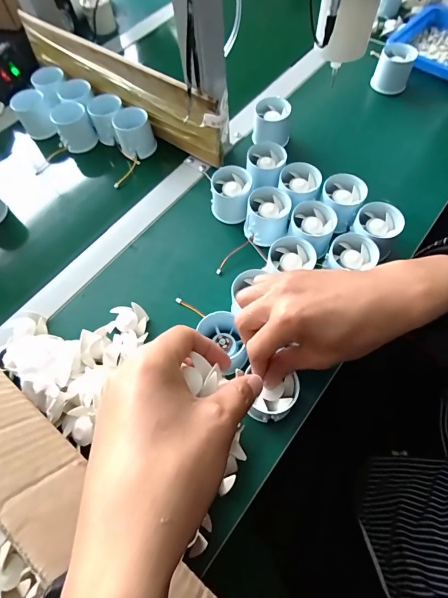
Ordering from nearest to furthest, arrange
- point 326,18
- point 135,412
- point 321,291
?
point 135,412 → point 321,291 → point 326,18

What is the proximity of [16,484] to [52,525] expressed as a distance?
38mm

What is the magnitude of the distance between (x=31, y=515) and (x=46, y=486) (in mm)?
22

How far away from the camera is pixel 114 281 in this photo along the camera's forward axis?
0.429 metres

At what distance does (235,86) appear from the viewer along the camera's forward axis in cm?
158.7

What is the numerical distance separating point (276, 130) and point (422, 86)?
12.05 inches

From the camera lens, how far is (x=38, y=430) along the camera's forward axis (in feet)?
0.972

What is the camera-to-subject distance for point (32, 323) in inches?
15.77

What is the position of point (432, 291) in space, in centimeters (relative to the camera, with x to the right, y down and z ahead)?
(15.6, -0.6, 25.9)

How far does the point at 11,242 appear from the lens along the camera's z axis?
54.6 centimetres

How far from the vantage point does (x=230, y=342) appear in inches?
14.36

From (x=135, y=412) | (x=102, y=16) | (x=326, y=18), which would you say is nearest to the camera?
(x=135, y=412)

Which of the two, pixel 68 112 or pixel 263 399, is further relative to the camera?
pixel 68 112

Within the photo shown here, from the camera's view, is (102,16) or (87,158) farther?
(102,16)

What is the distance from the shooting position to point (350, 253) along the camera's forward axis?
0.390 metres

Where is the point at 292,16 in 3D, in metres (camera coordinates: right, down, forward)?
(0.241, -0.993, 1.190)

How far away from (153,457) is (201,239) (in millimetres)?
341

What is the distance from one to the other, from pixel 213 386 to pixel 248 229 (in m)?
0.260

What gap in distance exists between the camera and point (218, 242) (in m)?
0.462

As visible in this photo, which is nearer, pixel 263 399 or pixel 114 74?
pixel 263 399

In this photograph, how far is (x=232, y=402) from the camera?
0.206 m

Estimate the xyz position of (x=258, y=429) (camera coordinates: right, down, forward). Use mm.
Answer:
(35, 131, 356)
